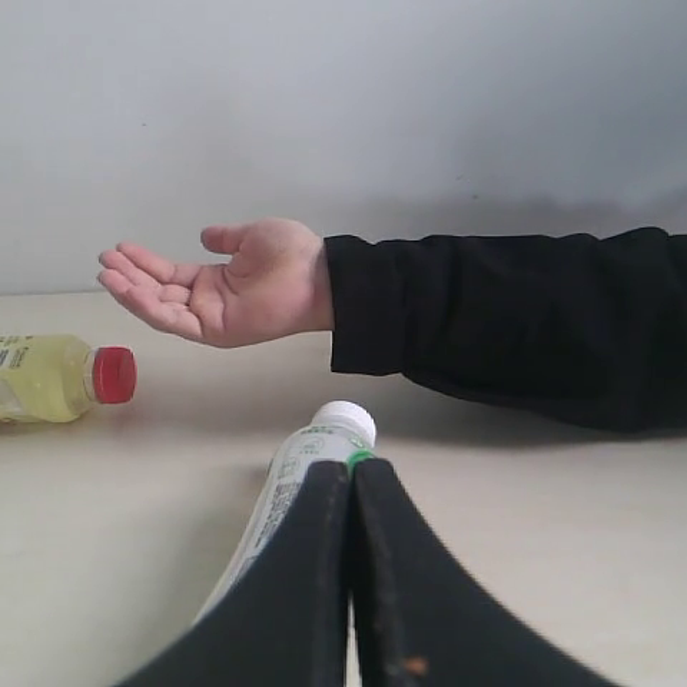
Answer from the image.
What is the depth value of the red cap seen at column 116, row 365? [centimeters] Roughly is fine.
Roughly 50 cm from the viewpoint.
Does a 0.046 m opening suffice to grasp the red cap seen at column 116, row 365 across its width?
Yes.
